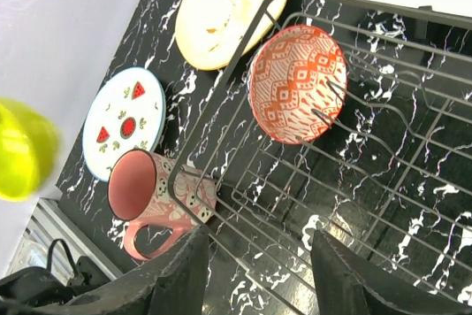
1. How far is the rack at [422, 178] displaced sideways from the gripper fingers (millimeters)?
right by 169 millimetres
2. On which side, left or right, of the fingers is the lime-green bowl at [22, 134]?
left
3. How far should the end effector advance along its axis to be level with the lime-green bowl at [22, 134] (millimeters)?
177 millimetres
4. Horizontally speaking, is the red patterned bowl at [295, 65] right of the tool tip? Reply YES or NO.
YES
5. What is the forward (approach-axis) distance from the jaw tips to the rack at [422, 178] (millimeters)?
156 millimetres
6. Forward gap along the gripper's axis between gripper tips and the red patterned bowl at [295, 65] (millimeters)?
278 millimetres
